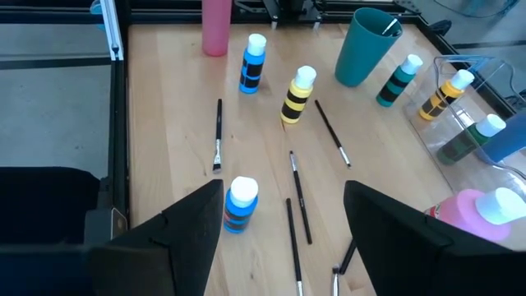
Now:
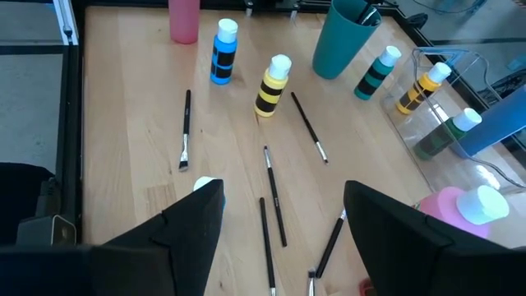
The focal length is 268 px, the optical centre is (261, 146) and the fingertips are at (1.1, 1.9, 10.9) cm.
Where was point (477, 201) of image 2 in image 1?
[495, 202]
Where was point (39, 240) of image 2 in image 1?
[102, 229]
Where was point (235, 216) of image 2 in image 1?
[264, 215]
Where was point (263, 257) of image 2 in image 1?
[290, 253]
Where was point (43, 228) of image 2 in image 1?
[104, 218]
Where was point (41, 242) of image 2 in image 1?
[103, 230]
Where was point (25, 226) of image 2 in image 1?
[91, 216]
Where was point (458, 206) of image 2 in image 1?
[477, 207]
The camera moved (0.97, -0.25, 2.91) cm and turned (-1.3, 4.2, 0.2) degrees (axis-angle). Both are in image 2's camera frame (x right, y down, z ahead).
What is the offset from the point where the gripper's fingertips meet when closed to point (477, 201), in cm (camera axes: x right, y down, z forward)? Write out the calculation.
Match in image 1: (495, 202)
Lens distortion: small
With the camera's turn undone = (495, 202) rotated by (1.3, -4.2, -0.2) degrees = (462, 192)
Parallax in x = 462 - 477 = -15 px
Pixels from centre = 462 - 261 = 201 px
Depth = (focal length * move right - pixels from centre * move ahead) / parallax = (268 * 0.97 - 201 * 2.91) / (-15) = (259.96 - 584.91) / (-15) = -324.95 / (-15) = 21.7 cm
Right of the camera: about 17.7 cm
Down from the camera: about 4.6 cm
Offset = (right, down, depth) - fingertips = (17.7, 4.6, 21.7) - (1.1, 1.9, 10.9) = (16.6, 2.7, 10.8) cm
If I closed now, would that point be between the fingertips? no
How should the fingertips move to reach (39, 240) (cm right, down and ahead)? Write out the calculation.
Match in image 1: (102, 229)
Lens distortion: small
With the camera's turn undone = (102, 229) rotated by (1.3, -4.2, -0.2) degrees = (76, 227)
Parallax in x = 76 - 39 = 37 px
Pixels from centre = 76 - 261 = -185 px
Depth = (focal length * move right - pixels from centre * move ahead) / parallax = (268 * 0.97 - (-185) * 2.91) / 37 = (259.96 - (-538.35)) / 37 = 798.31 / 37 = 21.6 cm
Right of the camera: about -18.1 cm
Down from the camera: about 7.7 cm
Offset = (right, down, depth) - fingertips = (-18.1, 7.7, 21.6) - (1.1, 1.9, 10.9) = (-19.2, 5.8, 10.7) cm
If I closed now, would that point be between the fingertips? no
